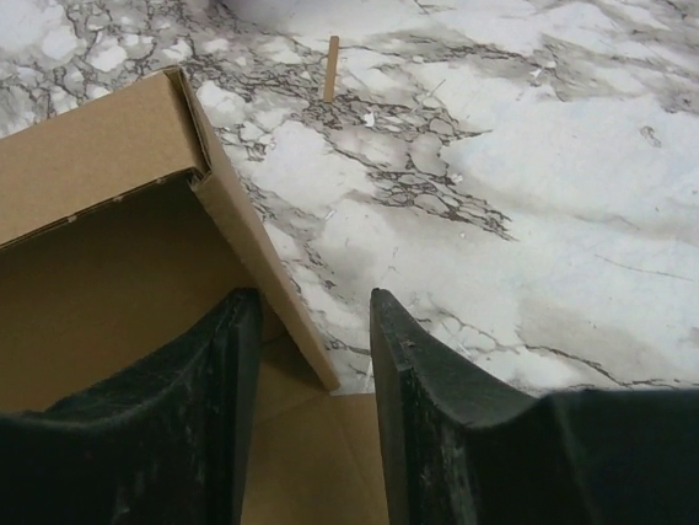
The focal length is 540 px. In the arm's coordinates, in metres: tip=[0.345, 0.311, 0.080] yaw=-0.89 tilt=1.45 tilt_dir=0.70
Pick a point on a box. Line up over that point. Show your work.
Box: pixel (1, 267)
Going straight down, the gripper lands at: (345, 374)
Error right in the image ~ -0.069 m
Error up in the image ~ -0.004 m
Image right, in the arm's axes = (cos(yaw), sin(yaw)) = (cos(-0.89), sin(-0.89)) = (0.629, -0.777)
Image up, in the arm's axes = (-sin(yaw), cos(yaw)) = (0.777, 0.629)
Move = error right * image right + error up * image up = -0.069 * (0.629, -0.777) + (-0.004) * (0.777, 0.629) = (-0.047, 0.051) m
New position = tip + move = (0.345, 0.311) + (-0.047, 0.051) = (0.298, 0.362) m
Distance to move = sqrt((-0.047)**2 + 0.051**2) = 0.069 m
Lined up before the move (within 0.02 m)? 0.069 >= 0.02, so no
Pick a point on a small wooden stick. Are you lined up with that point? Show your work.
Small wooden stick: pixel (334, 39)
Going straight down, the gripper lands at: (345, 374)
Error right in the image ~ -0.002 m
Error up in the image ~ 0.187 m
Image right, in the arm's axes = (cos(yaw), sin(yaw)) = (cos(-0.89), sin(-0.89)) = (0.629, -0.777)
Image up, in the arm's axes = (-sin(yaw), cos(yaw)) = (0.777, 0.629)
Move = error right * image right + error up * image up = -0.002 * (0.629, -0.777) + 0.187 * (0.777, 0.629) = (0.144, 0.119) m
New position = tip + move = (0.345, 0.311) + (0.144, 0.119) = (0.489, 0.430) m
Distance to move = sqrt(0.144**2 + 0.119**2) = 0.187 m
Lined up (within 0.02 m)? 0.187 >= 0.02, so no
